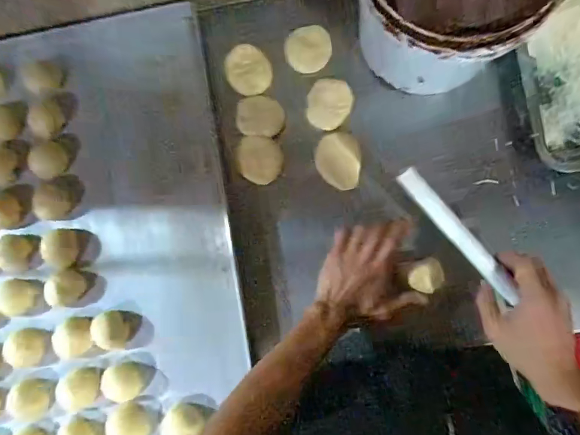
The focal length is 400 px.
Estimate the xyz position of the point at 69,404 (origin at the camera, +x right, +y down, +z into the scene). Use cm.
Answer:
(-30.7, 26.0, 55.5)

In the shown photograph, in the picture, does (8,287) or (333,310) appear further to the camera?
(8,287)

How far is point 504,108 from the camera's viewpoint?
0.578m

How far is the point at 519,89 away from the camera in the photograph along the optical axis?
0.556 m

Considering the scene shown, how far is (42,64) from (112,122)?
13.1 cm

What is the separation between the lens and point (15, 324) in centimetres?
58.7

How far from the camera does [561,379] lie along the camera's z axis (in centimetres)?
39.2

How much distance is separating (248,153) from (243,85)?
0.352 ft

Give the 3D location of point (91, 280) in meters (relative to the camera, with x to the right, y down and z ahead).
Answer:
(-0.289, 0.093, 0.582)

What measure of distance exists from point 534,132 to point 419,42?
0.232 metres

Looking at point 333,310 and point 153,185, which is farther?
point 153,185

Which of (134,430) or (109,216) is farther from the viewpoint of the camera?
(109,216)

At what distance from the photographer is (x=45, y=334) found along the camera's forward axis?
594 mm

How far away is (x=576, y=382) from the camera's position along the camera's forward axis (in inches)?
15.24

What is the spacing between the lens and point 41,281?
58.5 cm

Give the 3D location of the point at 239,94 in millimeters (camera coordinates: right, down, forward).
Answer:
(-77, -185, 605)

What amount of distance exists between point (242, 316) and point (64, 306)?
0.848ft

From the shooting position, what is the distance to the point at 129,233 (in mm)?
603

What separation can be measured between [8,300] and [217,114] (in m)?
0.409

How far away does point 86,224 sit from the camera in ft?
2.007

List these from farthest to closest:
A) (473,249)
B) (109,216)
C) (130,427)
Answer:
(109,216) > (130,427) > (473,249)

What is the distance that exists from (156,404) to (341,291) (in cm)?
30.9

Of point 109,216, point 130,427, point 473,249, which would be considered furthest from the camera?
point 109,216
